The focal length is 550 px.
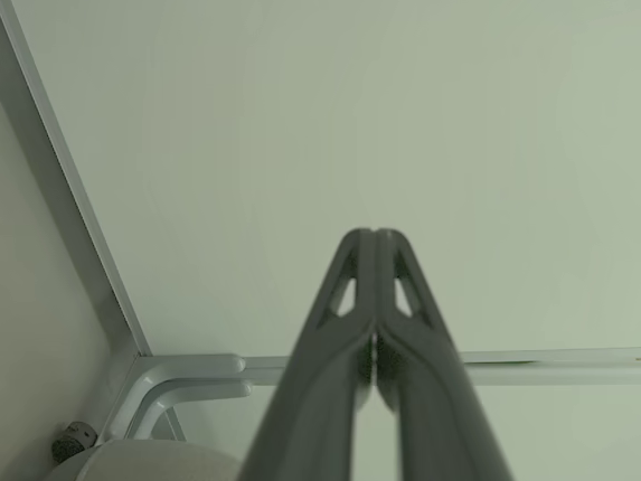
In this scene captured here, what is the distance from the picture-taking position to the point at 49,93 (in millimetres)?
725

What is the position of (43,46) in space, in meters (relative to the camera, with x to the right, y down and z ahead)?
(-0.343, -0.241, 0.696)

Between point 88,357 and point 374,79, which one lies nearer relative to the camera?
point 374,79

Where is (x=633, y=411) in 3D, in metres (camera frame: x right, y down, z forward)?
(0.517, 0.282, 0.849)

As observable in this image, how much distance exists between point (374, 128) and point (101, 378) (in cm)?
62.7

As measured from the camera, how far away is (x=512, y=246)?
0.74 m

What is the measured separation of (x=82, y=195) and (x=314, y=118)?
0.35 meters

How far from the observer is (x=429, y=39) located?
2.046 feet

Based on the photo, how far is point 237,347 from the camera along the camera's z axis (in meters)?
0.91

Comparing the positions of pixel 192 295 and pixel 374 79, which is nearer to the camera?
pixel 374 79

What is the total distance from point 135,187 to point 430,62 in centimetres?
42.9

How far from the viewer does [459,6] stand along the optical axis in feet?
1.97

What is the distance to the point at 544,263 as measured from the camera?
0.75 metres

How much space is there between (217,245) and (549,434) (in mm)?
639

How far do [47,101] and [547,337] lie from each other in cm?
78.3

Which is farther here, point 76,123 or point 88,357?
point 88,357

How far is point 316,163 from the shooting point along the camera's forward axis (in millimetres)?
726

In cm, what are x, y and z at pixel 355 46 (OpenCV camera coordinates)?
(4.2, -22.9, 64.4)

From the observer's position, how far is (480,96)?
0.65m

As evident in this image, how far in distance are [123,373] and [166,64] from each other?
0.57 metres

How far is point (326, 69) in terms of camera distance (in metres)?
0.66
